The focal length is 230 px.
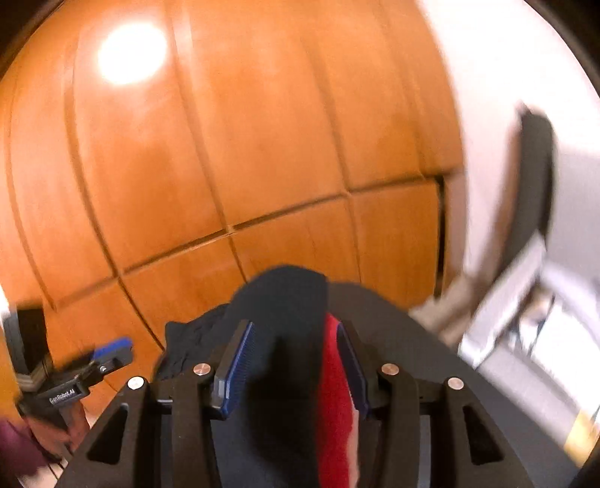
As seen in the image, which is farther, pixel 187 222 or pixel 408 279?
pixel 408 279

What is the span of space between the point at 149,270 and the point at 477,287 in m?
1.58

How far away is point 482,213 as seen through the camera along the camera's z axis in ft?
2.97

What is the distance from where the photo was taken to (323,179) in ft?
2.21

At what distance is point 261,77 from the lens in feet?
1.63

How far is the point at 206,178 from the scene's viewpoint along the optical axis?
0.56 m

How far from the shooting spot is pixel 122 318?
59.9cm

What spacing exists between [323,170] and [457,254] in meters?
0.89

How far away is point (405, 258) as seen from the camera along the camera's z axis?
0.89 m

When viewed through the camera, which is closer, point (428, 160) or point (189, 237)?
point (189, 237)

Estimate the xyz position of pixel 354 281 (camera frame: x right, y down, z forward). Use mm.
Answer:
(221, 68, 841)

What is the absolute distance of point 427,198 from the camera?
823 millimetres

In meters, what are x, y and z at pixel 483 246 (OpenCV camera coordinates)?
(1.027, -0.093, 0.953)

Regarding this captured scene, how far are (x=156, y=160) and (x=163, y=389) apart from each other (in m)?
0.63

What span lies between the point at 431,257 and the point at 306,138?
765 millimetres

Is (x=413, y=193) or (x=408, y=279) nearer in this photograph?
(x=413, y=193)

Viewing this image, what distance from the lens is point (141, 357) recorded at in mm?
666

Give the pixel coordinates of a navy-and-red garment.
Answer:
(296, 300)
